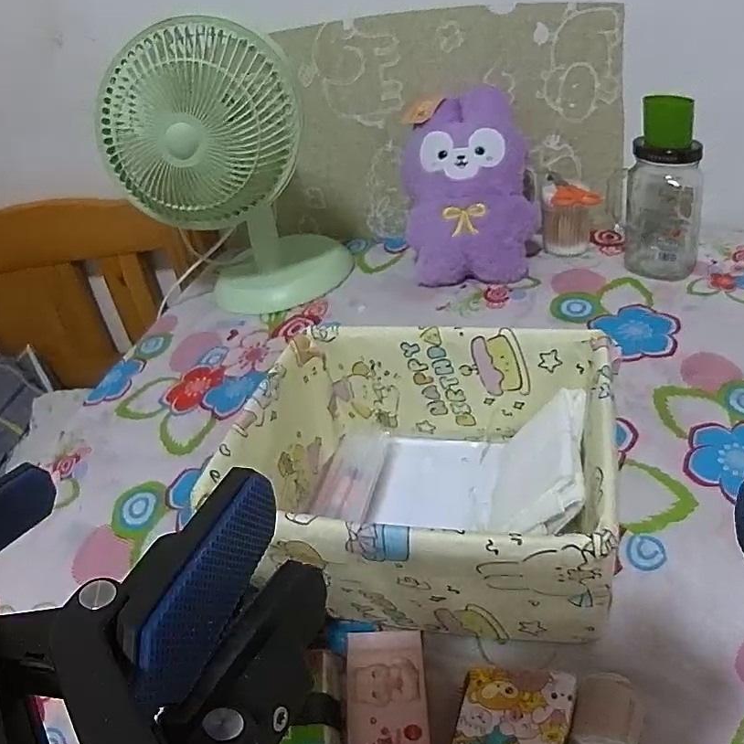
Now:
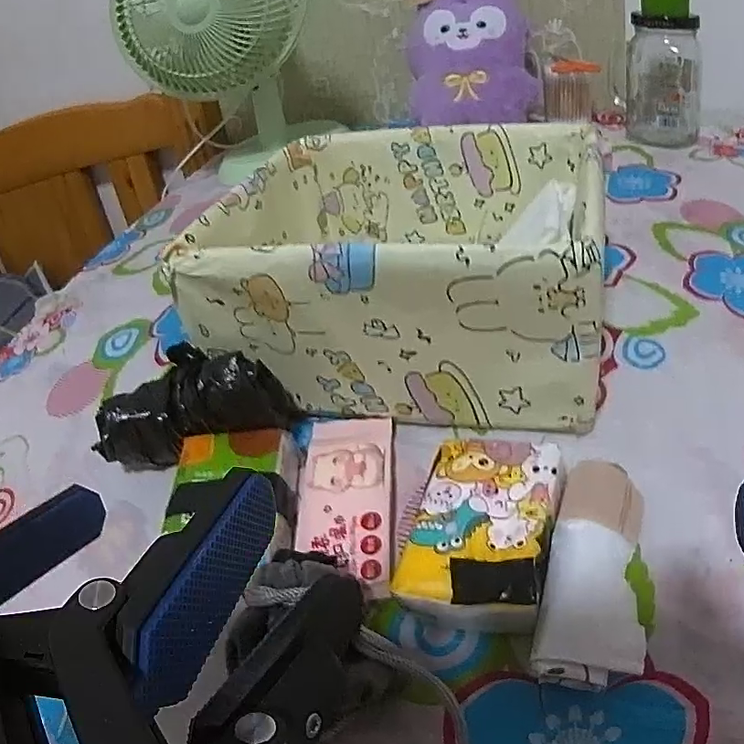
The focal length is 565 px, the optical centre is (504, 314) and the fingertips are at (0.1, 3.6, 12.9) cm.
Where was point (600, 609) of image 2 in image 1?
out of view
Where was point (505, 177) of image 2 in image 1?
[515, 379]
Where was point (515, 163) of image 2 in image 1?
[525, 366]
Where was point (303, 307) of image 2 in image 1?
[340, 566]
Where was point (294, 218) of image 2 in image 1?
[307, 411]
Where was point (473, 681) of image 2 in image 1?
out of view
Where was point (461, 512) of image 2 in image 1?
[493, 737]
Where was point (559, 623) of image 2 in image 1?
out of view
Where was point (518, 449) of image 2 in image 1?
[538, 677]
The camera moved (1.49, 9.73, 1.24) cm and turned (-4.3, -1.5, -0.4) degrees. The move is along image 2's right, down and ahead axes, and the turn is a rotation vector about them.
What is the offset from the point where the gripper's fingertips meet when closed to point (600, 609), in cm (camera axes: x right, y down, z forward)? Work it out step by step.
Match in image 1: out of view, so can't triangulate
Depth by eye ≈ 16.9 cm
Right of the camera ≈ 3.2 cm
Down from the camera ≈ 9.9 cm
Offset = (right, down, depth) - fingertips = (3.2, 9.9, 16.9) - (0.1, 3.6, 12.9) = (3.1, 6.3, 4.0) cm
Between the fingers? no
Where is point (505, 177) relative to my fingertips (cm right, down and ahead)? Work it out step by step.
Match in image 1: (515, 379)
Lens distortion: small
Without the rotation = (515, 379) rotated by (4.3, 1.5, 0.4) degrees = (529, 336)
Parallax in y = 336 - 177 = 159 px
Pixels from centre = 336 - 314 = 22 px
Depth = (focal length * move down - pixels from centre * move ahead) / parallax = (565 * 9.73 - 22 * 1.24) / 159 = (5497.45 - 27.28) / 159 = 5470.17 / 159 = 34.4 cm
Right of the camera ≈ 0.1 cm
Down from the camera ≈ -8.5 cm
Offset = (right, down, depth) - fingertips = (0.1, -8.5, 34.4) - (0.1, 3.6, 12.9) = (0.0, -12.1, 21.5) cm
Between the fingers? no
